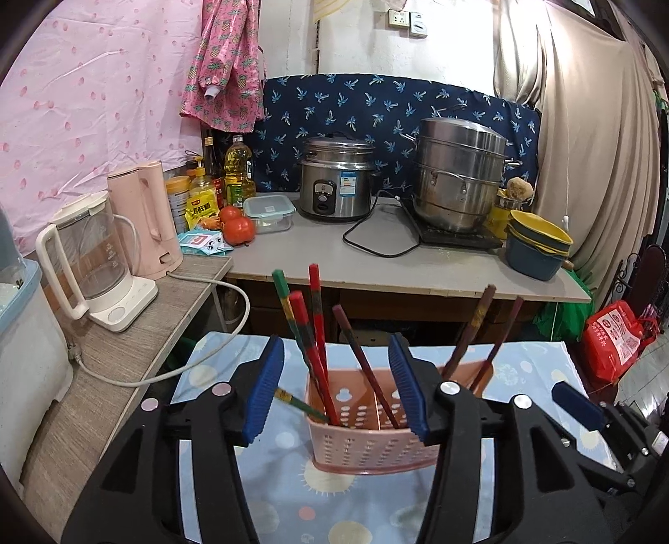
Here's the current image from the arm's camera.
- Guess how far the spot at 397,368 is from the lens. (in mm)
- 102mm
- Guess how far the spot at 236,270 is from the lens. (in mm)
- 563mm
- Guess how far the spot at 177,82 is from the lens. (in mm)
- 607mm
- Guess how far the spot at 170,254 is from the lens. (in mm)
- 481mm
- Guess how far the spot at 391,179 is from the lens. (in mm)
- 1027mm
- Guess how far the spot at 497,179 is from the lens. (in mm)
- 610mm
